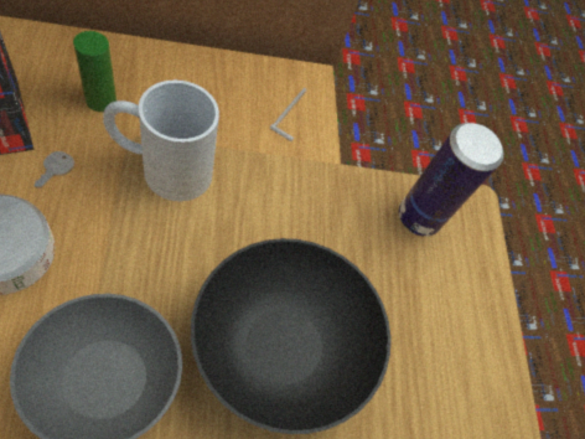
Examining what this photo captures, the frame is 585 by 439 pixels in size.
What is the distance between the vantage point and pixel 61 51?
61.1cm

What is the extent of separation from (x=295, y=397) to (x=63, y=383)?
193 mm

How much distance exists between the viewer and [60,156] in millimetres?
541

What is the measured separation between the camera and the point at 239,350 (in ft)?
1.548

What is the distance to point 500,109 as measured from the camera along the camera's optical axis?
1816 mm

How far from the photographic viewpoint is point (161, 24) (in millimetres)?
658

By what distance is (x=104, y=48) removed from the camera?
0.521 metres

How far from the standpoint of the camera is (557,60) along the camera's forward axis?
2017 mm

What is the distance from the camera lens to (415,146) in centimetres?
165.3

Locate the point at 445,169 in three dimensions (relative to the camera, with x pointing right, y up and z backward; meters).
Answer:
(0.142, 0.045, -0.490)

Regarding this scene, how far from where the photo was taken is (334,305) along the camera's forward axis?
50.0cm

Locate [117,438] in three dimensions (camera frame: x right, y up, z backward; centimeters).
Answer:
(-13.4, -16.8, -39.7)

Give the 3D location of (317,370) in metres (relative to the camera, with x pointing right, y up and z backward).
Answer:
(0.024, -0.139, -0.477)
